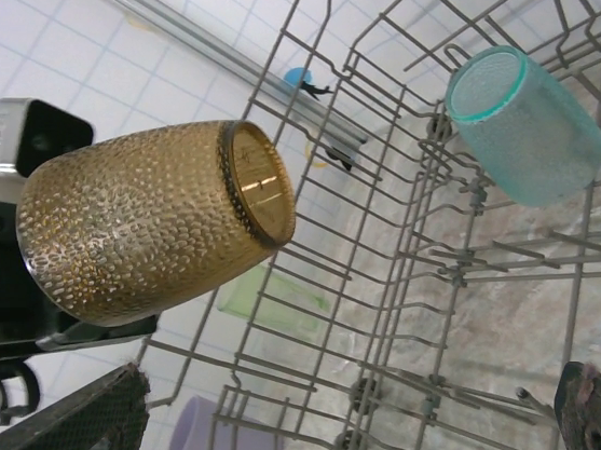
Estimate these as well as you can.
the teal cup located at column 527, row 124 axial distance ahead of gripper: 19.0 centimeters
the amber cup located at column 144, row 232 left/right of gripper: Left
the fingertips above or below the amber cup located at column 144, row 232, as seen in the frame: Below
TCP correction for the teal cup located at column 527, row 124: Right 10.8 centimeters, up 2.0 centimeters
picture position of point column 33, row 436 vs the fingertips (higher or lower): Lower
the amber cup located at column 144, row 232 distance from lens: 13.5 centimeters
